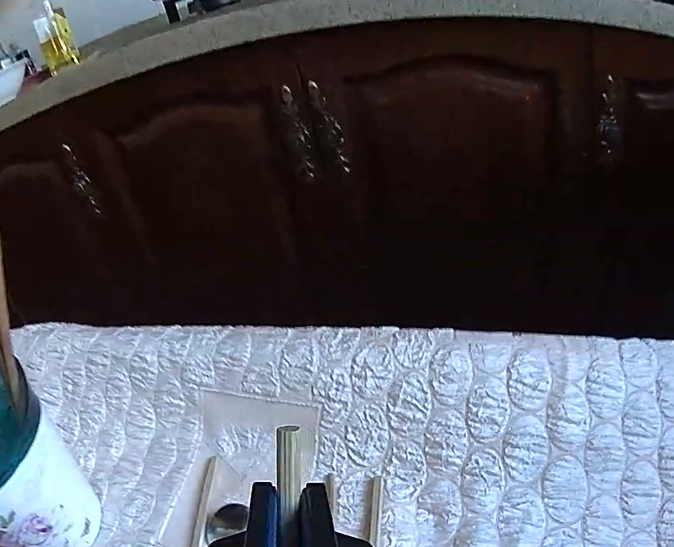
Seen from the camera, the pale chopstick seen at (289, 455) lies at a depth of 11 centimetres.
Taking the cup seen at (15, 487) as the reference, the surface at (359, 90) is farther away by 41 centimetres.
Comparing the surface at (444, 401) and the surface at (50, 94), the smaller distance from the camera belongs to the surface at (444, 401).
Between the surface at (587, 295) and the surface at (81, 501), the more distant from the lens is the surface at (587, 295).
